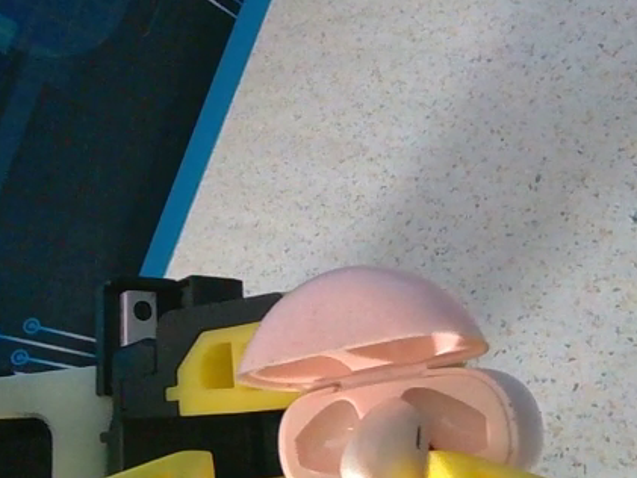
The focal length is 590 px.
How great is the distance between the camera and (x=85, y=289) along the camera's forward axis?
678 mm

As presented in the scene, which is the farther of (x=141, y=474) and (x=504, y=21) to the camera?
(x=504, y=21)

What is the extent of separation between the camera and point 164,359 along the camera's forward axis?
0.143 meters

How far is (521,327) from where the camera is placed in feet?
1.091

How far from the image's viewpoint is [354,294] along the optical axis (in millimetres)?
96

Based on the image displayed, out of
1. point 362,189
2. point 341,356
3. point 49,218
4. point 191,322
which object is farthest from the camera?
point 49,218

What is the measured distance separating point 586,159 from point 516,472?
298 millimetres

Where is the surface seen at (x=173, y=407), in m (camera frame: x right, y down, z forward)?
(-0.034, 0.040, 0.138)

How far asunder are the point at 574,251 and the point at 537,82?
12.0 cm

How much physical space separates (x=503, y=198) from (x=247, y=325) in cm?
27.3

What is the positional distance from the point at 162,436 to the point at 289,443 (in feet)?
0.156

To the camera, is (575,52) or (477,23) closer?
(575,52)

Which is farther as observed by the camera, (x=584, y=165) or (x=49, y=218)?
(x=49, y=218)

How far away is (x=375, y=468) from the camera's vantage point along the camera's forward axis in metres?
0.091

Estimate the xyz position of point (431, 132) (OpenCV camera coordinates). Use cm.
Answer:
(8.2, -7.7, 43.1)

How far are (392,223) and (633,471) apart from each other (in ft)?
0.719

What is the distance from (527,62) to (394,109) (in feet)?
0.359

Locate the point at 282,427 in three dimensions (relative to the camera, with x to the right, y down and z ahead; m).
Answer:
(-0.007, 0.038, 0.117)

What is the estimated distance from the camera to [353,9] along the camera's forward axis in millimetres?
553

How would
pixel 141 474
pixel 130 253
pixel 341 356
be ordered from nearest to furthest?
1. pixel 141 474
2. pixel 341 356
3. pixel 130 253

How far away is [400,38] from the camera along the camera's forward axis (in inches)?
19.37

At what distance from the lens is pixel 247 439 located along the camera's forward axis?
152mm

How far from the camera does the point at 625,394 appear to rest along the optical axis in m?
0.283
